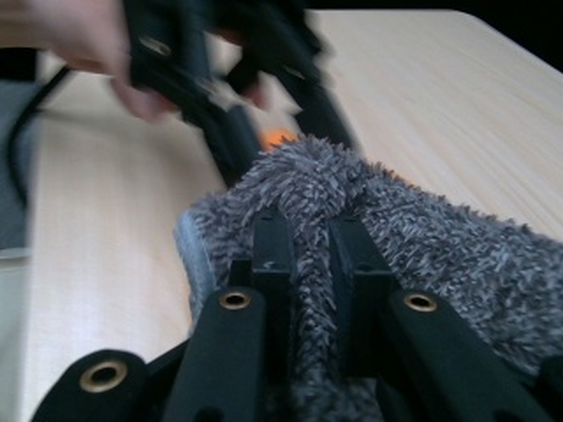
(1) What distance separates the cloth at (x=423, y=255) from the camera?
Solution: 10.0 centimeters
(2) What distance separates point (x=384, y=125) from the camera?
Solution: 36.2 centimeters
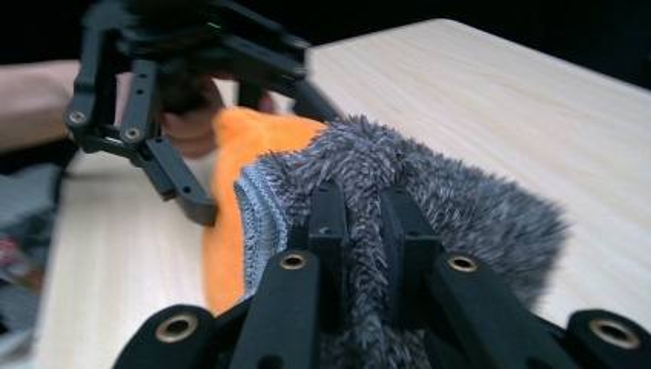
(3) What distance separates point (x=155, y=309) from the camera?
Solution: 21.8 centimeters
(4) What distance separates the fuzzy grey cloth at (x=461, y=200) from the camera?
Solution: 9.6 centimeters
